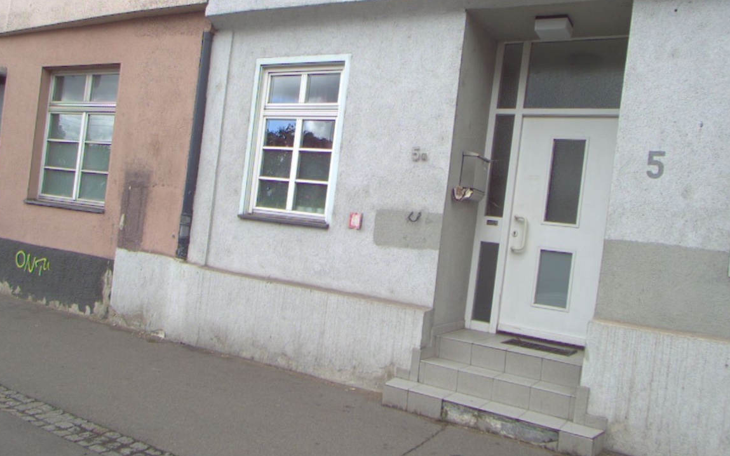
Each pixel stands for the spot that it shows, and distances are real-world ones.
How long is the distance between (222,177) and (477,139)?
284 cm

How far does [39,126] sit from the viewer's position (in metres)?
8.57

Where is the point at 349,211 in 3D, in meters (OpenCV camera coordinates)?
(-0.16, -0.16, 6.19)

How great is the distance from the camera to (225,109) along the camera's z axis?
23.1ft

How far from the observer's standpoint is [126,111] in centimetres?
767

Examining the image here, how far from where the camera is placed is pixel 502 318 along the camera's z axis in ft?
20.7

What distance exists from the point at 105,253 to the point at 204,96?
2317 mm

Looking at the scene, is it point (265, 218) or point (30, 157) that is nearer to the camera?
point (265, 218)

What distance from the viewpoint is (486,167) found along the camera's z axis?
621 centimetres

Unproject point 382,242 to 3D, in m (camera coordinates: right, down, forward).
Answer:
(0.17, 0.14, 5.94)

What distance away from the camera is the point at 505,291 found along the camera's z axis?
20.6 feet

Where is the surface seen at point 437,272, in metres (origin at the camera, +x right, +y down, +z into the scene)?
(0.65, 0.38, 5.69)

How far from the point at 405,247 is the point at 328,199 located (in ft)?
3.37

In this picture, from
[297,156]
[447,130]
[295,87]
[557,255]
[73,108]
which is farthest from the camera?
[73,108]

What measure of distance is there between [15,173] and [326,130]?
493 centimetres

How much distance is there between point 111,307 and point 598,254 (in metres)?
5.54

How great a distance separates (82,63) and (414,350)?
5.81 metres

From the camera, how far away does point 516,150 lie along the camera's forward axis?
7618 mm

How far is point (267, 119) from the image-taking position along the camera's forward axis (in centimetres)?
686

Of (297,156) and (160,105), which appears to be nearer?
(297,156)

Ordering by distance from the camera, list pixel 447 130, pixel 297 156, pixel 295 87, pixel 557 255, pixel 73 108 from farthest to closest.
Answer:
pixel 73 108 → pixel 295 87 → pixel 297 156 → pixel 557 255 → pixel 447 130

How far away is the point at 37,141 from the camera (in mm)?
8558

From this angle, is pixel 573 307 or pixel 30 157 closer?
pixel 573 307
